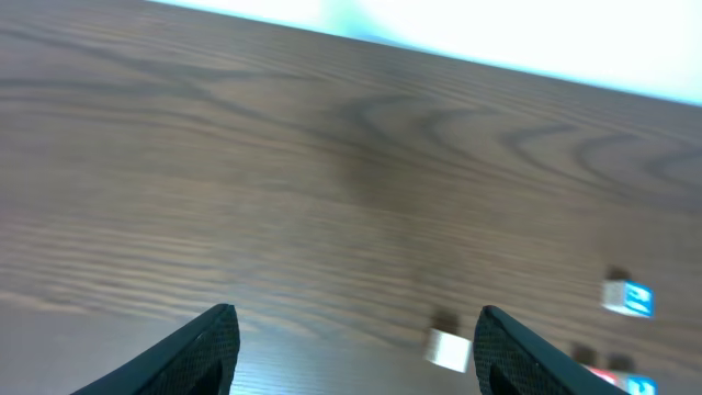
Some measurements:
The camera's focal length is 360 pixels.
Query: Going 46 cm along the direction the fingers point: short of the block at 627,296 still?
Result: Nope.
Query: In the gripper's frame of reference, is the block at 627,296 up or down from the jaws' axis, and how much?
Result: Down: 19.0 cm.
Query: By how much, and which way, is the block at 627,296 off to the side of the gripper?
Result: Right: 29.6 cm.
